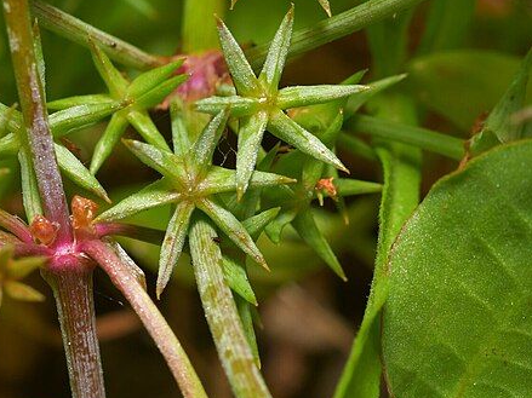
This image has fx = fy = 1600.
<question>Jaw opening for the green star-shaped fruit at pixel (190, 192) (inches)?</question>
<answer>0.6</answer>
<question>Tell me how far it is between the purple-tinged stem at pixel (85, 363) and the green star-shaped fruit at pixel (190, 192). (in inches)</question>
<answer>0.7</answer>
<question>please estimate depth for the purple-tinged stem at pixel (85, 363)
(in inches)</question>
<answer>5.3</answer>
